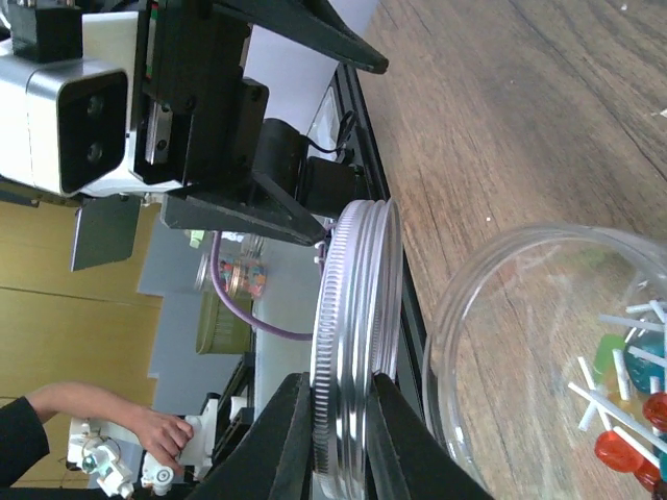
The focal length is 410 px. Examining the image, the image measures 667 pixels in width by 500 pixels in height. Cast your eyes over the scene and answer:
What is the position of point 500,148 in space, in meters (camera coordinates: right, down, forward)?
(0.113, -0.068, 0.270)

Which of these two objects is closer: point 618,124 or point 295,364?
point 618,124

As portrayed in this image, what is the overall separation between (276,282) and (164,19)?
63.7 cm

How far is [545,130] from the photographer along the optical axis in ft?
0.778

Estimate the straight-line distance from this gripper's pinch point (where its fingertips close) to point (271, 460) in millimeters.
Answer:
38

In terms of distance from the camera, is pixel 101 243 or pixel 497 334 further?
pixel 101 243

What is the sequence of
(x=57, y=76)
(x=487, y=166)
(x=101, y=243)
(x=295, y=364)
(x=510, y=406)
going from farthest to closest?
(x=101, y=243) > (x=295, y=364) > (x=487, y=166) > (x=510, y=406) > (x=57, y=76)

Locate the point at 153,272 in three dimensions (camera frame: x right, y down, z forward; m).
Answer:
(-1.519, 0.192, 3.461)

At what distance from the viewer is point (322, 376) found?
8.7 centimetres

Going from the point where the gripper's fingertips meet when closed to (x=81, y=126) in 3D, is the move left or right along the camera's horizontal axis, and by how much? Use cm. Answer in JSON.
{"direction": "left", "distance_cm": 8.4}

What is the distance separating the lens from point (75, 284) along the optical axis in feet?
10.514

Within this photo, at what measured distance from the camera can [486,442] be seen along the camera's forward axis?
0.235 metres

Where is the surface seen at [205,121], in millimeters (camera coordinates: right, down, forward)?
(-62, -63, 199)

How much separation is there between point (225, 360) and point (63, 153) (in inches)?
144.17

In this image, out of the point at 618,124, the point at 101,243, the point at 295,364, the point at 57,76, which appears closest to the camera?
the point at 57,76

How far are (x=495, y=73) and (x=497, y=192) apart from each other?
92mm

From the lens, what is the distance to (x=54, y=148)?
0.129 m

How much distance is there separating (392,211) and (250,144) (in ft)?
0.490

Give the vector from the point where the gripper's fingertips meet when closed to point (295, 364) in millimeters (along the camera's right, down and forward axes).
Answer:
(-53, 127, 481)

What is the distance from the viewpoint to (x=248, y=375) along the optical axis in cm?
83.8

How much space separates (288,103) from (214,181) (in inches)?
21.68

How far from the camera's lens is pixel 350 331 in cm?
8.7

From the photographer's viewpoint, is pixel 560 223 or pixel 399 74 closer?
pixel 560 223

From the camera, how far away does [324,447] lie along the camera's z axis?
0.286 ft

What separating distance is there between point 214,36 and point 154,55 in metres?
0.028

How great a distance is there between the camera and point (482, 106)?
0.296m

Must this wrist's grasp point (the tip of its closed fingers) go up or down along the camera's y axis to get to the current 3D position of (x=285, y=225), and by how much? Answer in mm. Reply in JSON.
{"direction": "up", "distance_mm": 46}
